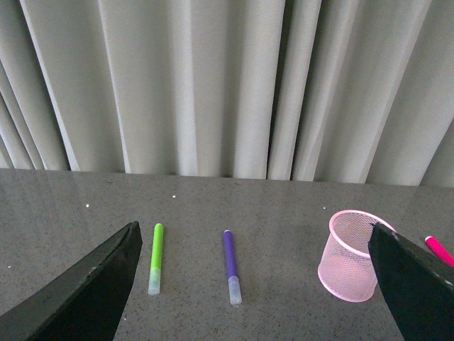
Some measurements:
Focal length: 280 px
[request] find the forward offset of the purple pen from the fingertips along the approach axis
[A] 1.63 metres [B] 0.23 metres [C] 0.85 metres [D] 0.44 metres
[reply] B
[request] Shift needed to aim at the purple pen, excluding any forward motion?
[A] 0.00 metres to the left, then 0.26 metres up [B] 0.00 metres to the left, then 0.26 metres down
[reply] B
